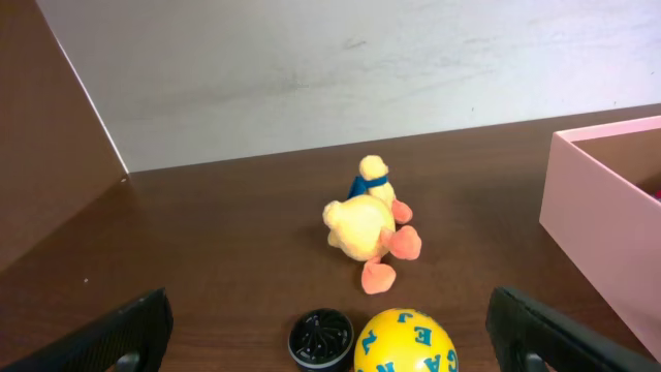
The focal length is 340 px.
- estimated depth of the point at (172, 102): 63.7 centimetres
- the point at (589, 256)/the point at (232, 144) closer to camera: the point at (589, 256)
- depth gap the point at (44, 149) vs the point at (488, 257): 23.6 centimetres
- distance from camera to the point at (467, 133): 57.8 centimetres
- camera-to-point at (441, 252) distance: 34.4 centimetres
